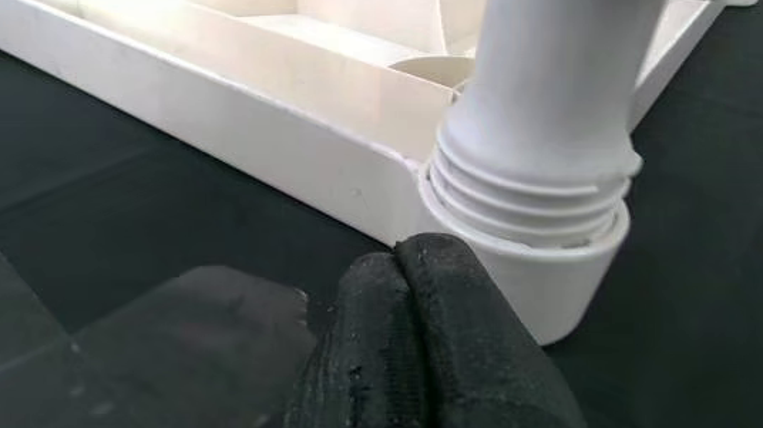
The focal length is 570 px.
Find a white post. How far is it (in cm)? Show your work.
Pixel: (534, 165)
Endpoints: (446, 120), (637, 158)
Apparent span = √((637 − 446)² + (158 − 120)²) = 195 px
Real span ≈ 4.4 cm
Depth = focal length × real span / apparent span = 570 × 4.4 / 195 = 12.9 cm
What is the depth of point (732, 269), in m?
0.18
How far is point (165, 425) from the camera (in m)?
0.12
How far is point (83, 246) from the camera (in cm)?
16.7
